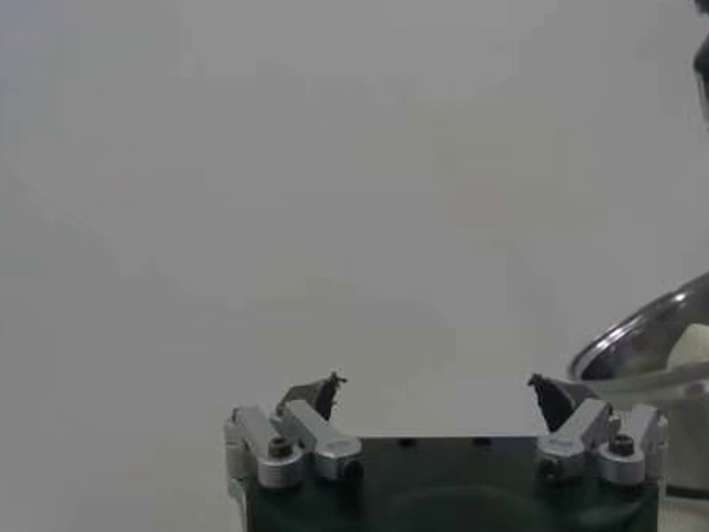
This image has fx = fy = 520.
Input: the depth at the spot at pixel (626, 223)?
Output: Approximately 67.9 cm.
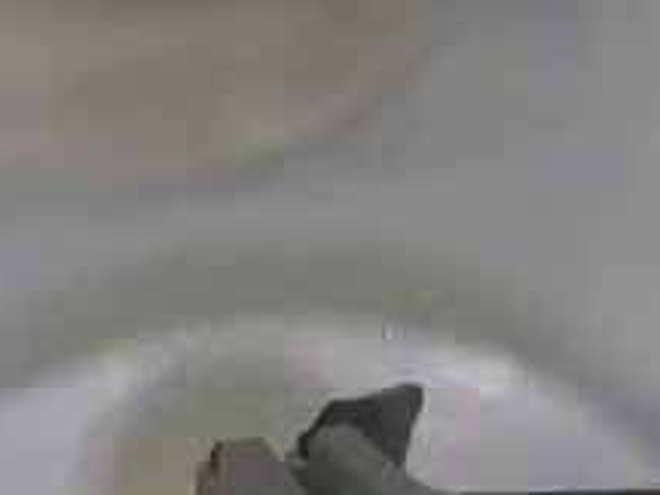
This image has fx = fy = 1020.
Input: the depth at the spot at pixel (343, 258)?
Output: Approximately 39.4 cm.
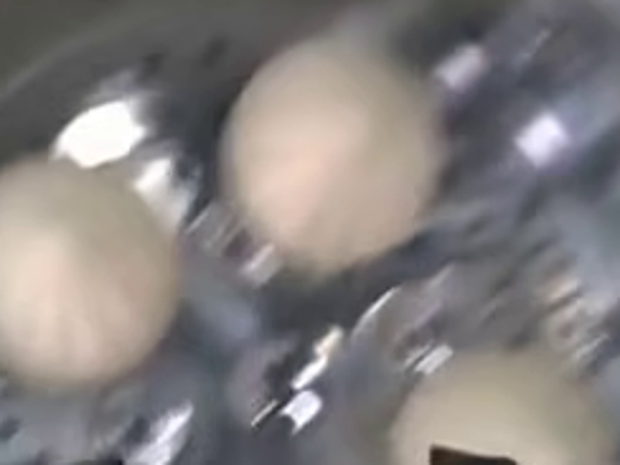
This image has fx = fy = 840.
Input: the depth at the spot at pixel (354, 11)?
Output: Approximately 31.6 cm.
